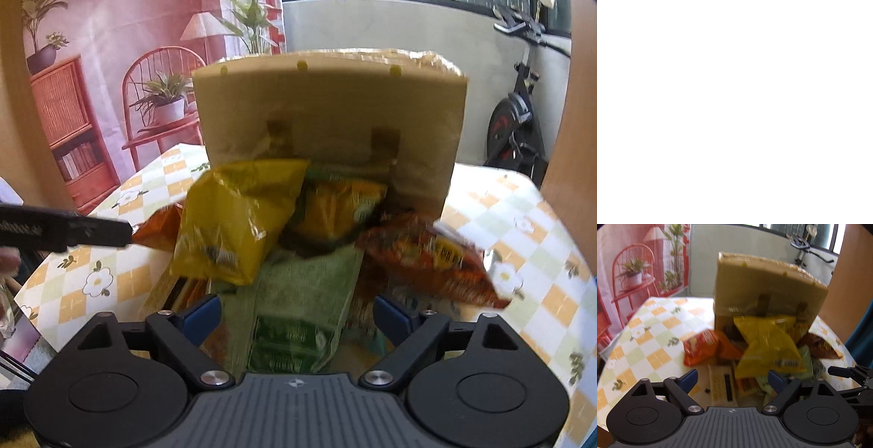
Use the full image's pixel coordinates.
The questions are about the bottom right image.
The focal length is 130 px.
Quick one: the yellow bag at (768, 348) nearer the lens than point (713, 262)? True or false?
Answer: true
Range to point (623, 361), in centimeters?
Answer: 21.9 cm
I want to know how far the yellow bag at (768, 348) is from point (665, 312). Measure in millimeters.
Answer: 332 mm
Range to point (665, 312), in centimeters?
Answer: 36.6 cm
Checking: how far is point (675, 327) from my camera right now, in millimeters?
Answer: 318 mm
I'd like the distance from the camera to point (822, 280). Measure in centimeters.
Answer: 99.4 cm
